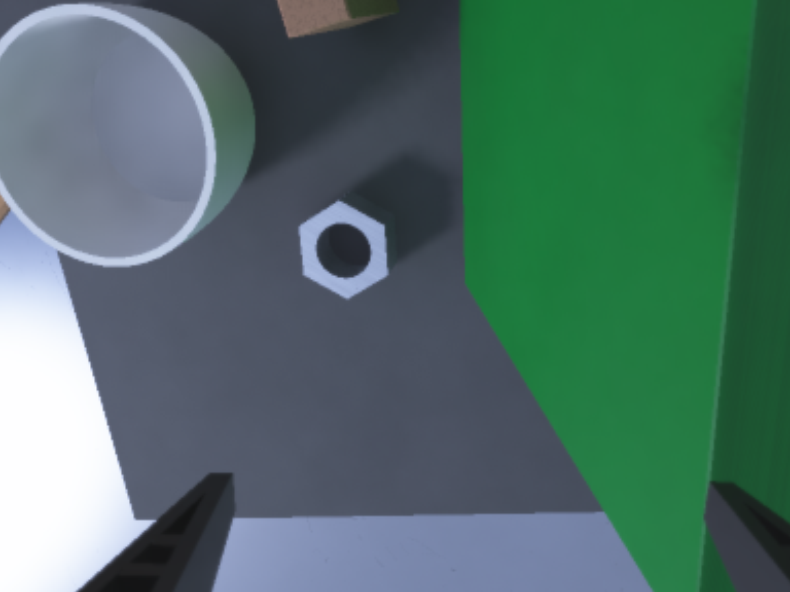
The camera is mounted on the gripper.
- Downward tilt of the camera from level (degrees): 68
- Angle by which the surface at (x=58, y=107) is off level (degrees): 79
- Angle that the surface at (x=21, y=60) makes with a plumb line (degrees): 1
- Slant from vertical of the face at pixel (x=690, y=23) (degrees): 18
